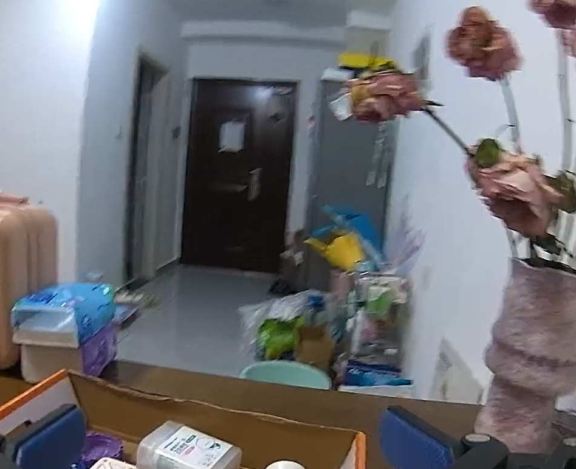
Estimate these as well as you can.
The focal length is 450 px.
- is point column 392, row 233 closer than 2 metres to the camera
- No.
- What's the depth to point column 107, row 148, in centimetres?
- 303.8 centimetres.
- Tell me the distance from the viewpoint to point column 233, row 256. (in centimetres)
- 488.4 centimetres.
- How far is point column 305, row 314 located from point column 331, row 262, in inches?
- 14.0 inches.
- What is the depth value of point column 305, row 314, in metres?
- 2.749 metres.
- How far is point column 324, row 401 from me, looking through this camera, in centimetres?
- 59.2 centimetres.
